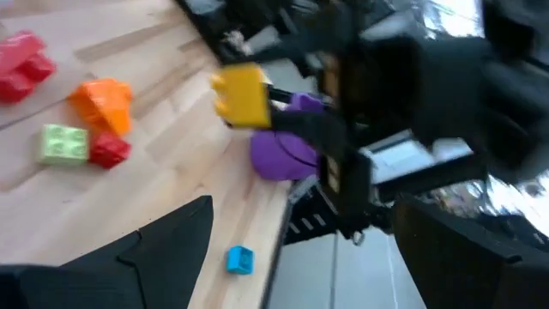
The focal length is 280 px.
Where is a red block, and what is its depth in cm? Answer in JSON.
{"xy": [109, 148], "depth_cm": 27.3}
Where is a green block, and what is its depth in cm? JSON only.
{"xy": [63, 149], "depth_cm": 24.9}
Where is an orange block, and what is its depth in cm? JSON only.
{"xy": [99, 99], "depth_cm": 28.4}
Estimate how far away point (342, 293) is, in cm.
231.7
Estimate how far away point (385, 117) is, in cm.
19.2
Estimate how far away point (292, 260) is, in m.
2.020
